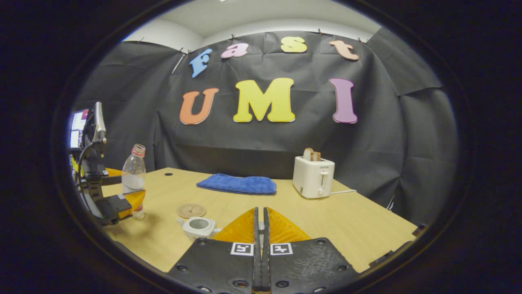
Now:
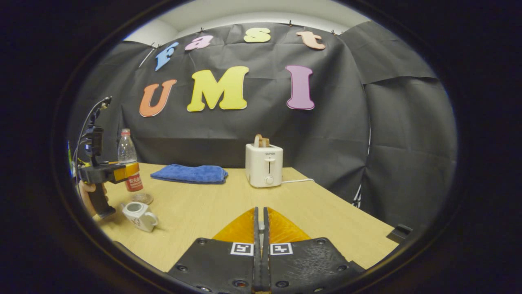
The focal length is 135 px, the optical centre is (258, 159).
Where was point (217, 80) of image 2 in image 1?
[263, 91]
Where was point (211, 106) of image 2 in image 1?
[259, 117]
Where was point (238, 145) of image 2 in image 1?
[287, 158]
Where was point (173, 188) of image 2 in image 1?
[225, 198]
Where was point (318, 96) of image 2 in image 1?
[360, 110]
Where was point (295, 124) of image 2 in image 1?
[340, 137]
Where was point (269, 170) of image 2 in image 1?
[321, 183]
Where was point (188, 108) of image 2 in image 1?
[235, 119]
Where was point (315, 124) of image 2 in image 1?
[358, 137]
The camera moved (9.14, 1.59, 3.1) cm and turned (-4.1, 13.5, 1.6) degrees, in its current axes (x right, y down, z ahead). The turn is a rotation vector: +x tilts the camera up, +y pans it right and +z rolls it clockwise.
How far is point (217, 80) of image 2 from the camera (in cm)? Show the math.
In image 1: (263, 91)
Lens distortion: too large to triangulate
Depth ~ 63.9 cm
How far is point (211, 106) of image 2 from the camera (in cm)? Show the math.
In image 1: (259, 117)
Lens distortion: too large to triangulate
Depth ~ 67.6 cm
